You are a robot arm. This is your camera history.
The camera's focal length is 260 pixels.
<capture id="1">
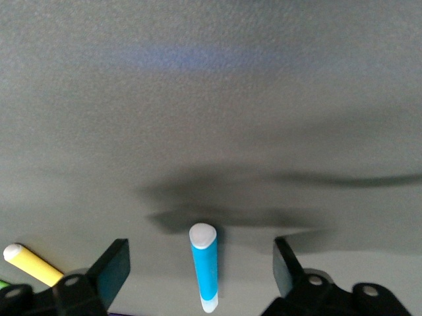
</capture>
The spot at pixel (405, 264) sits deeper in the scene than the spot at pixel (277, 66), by 6 cm.
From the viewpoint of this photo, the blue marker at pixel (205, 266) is 15 cm away.
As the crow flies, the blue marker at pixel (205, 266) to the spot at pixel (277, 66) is 12 cm.
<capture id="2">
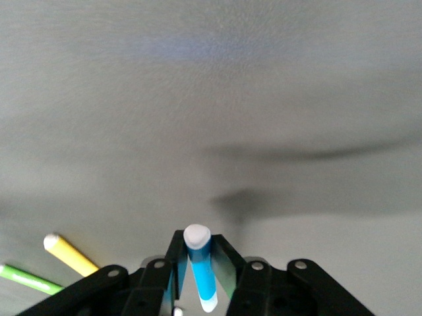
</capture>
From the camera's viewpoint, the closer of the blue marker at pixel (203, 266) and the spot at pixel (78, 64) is the spot at pixel (78, 64).
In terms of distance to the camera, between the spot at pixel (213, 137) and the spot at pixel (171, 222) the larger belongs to the spot at pixel (171, 222).
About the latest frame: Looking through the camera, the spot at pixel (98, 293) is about 10 cm away.
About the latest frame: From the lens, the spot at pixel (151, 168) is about 16 cm away.
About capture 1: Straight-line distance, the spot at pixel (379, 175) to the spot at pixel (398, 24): 6 cm.
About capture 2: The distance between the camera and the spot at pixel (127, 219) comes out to 22 cm.
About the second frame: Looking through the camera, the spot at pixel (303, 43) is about 10 cm away.
